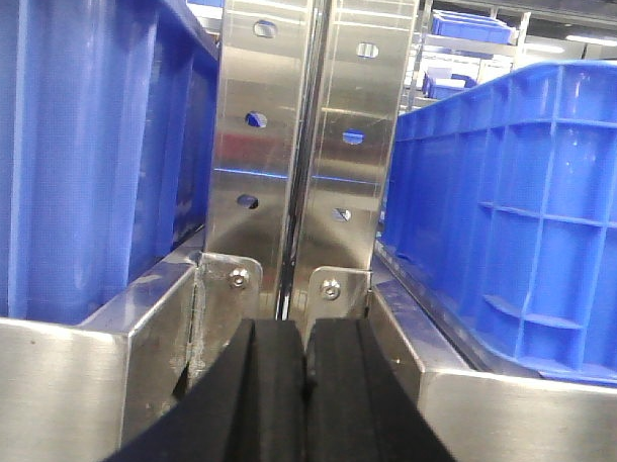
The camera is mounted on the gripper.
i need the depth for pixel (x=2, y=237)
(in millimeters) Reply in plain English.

The estimated depth of pixel (x=2, y=237) from the camera is 216 mm.

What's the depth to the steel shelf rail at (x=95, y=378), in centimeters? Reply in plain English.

The z-distance from the camera to the steel shelf rail at (x=95, y=378) is 19.7 cm.

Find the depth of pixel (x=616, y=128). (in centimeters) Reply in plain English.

Relative to the camera, pixel (x=616, y=128) sits at a depth of 25.9 cm.

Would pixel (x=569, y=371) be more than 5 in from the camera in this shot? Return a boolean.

True

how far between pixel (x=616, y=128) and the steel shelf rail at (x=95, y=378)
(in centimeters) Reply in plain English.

A string stretched from pixel (x=616, y=128) to the steel shelf rail at (x=95, y=378) would measure 27.0 cm.

